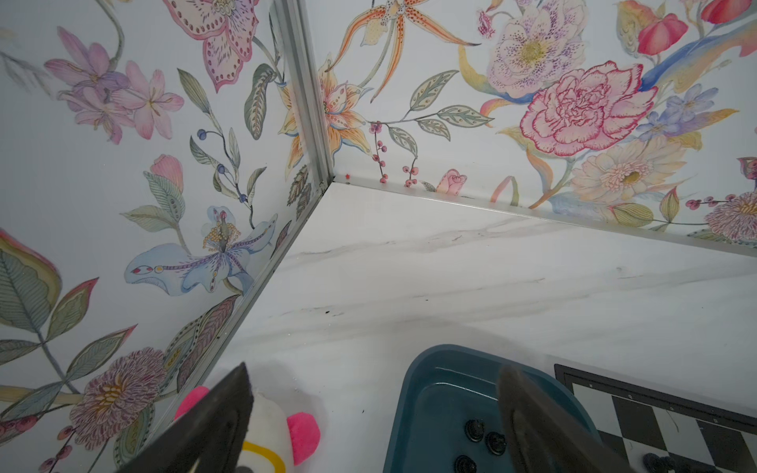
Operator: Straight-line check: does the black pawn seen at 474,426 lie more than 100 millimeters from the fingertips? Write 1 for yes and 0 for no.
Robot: 1
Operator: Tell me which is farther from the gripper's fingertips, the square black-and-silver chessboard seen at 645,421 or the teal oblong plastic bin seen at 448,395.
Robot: the square black-and-silver chessboard
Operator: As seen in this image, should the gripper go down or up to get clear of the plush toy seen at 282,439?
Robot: up
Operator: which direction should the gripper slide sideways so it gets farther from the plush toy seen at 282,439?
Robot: right
